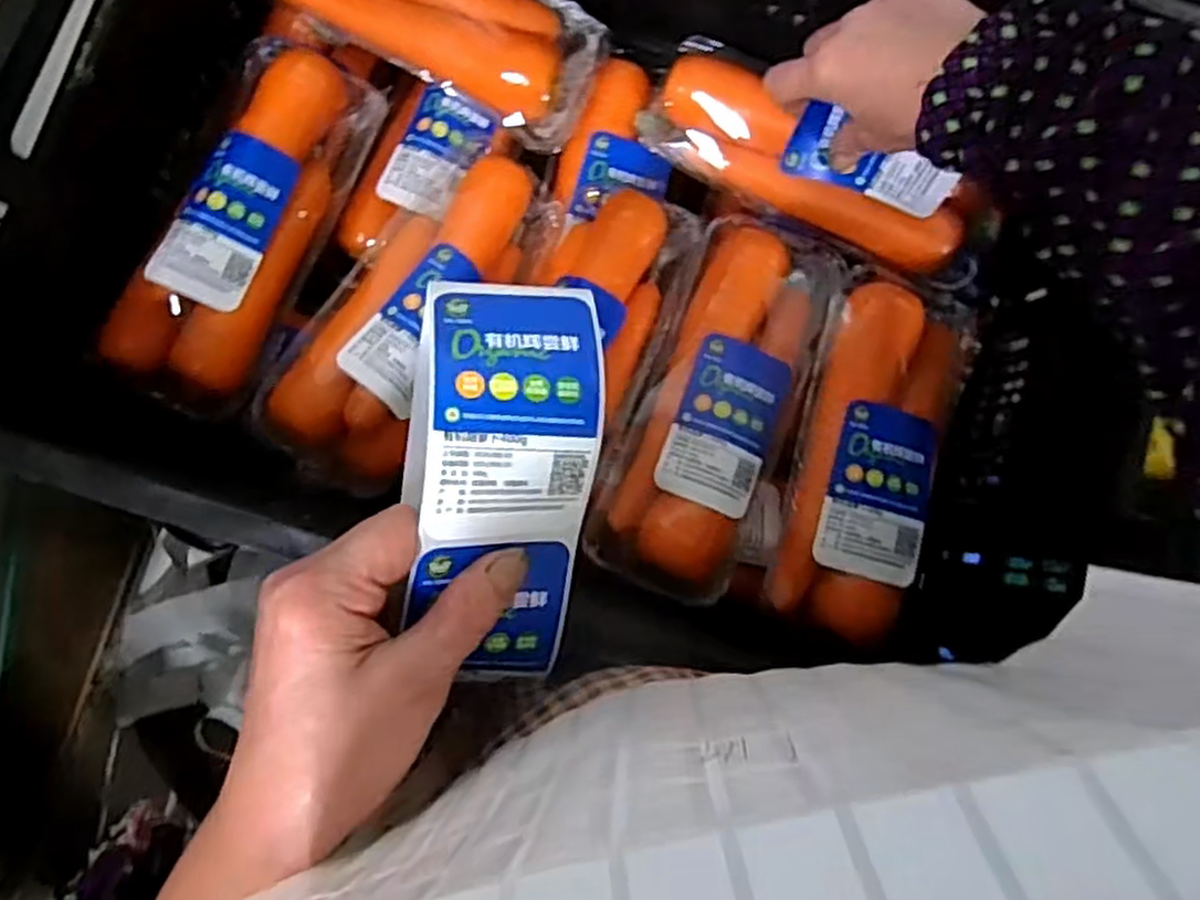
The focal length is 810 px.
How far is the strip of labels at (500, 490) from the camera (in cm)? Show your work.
Opposite edges: (522, 286), (477, 677)
Real size ~ 14.5 cm
Apparent size = sqrt((522 - 477)**2 + (677 - 286)**2) = 394 px
Distance from the camera = focal length * real size / apparent size = 810 * 14.5 / 394 = 29.8 cm
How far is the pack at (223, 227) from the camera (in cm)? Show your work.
Opposite edges: (341, 68), (154, 393)
Real size ~ 22.9 cm
Apparent size = sqrt((341 - 154)**2 + (393 - 68)**2) = 375 px
Distance from the camera = focal length * real size / apparent size = 810 * 22.9 / 375 = 49.5 cm
